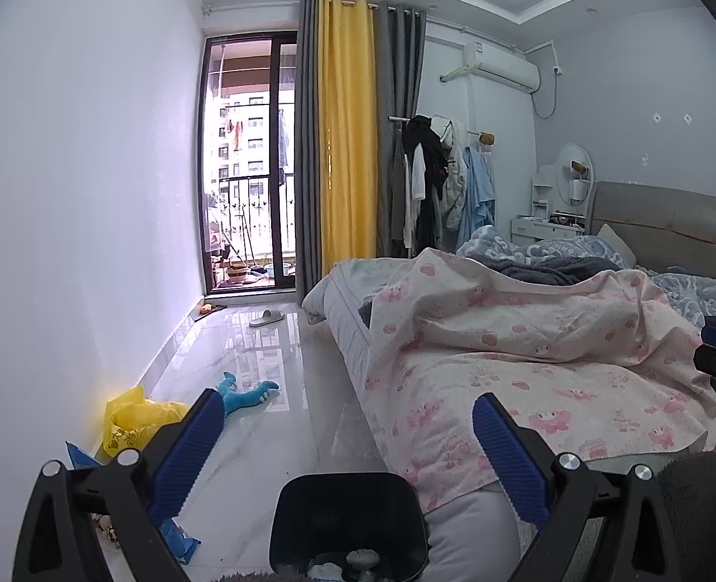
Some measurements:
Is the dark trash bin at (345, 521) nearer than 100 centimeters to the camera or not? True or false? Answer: true
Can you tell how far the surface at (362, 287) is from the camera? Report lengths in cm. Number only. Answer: 105.4
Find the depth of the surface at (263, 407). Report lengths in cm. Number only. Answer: 107.8
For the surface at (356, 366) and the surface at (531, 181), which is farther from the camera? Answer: surface at (531, 181)
